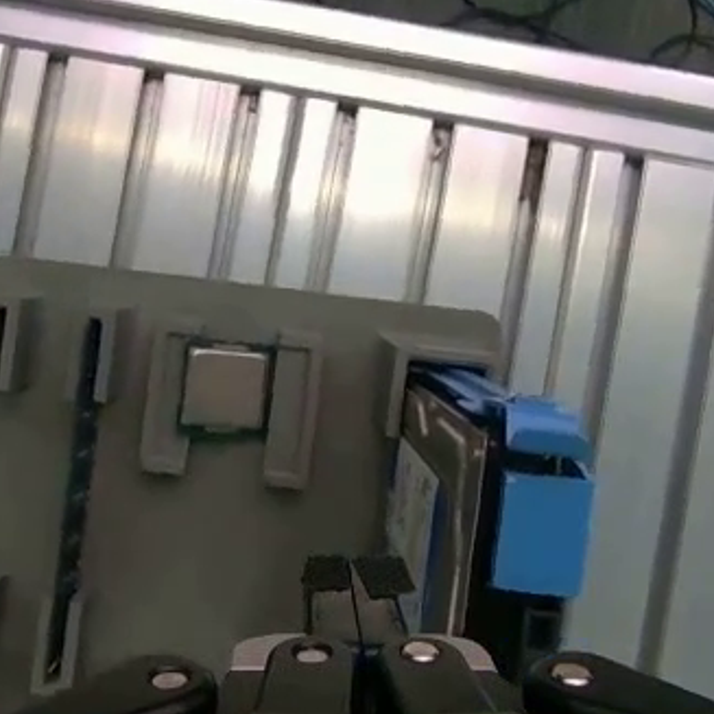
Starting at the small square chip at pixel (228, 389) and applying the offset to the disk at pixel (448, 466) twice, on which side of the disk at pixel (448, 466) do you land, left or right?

Right.

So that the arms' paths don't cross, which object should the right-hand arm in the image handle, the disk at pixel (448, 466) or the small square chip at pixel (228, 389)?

The disk.

